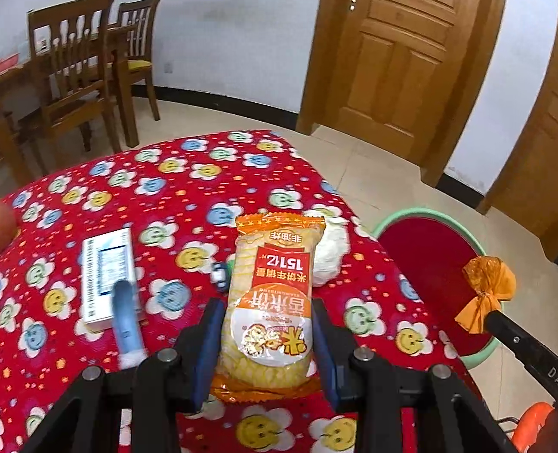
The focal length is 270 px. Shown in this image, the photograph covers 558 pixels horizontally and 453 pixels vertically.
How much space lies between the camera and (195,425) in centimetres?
13.3

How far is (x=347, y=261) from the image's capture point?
0.823 ft

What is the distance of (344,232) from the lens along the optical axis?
22.0 centimetres

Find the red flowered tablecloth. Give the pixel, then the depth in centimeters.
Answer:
[169,194], 28.8 centimeters

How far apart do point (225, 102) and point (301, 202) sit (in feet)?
5.62

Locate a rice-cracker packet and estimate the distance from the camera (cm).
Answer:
(272, 288), 11.0 cm

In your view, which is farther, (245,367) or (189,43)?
(189,43)

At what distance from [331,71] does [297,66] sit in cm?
25.2

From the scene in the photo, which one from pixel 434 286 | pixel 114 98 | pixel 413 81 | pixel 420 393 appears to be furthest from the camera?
pixel 413 81

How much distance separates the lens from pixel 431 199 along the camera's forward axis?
1386mm

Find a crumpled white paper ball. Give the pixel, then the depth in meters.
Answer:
(331, 249), 0.205 meters

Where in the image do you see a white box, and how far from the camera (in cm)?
(109, 271), 18.5 cm

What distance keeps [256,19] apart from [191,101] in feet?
2.74

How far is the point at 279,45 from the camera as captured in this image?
52.47 inches

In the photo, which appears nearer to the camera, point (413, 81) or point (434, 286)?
point (434, 286)

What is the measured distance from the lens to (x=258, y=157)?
0.36 meters

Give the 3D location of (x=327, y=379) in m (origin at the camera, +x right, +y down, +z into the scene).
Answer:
(0.016, 0.049, 0.074)

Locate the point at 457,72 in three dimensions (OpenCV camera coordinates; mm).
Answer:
(1088, -944, 1133)

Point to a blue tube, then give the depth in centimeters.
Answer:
(126, 327), 15.4 centimeters

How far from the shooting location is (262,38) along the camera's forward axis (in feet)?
4.36

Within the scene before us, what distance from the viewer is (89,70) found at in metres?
0.80

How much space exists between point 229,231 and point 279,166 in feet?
0.45
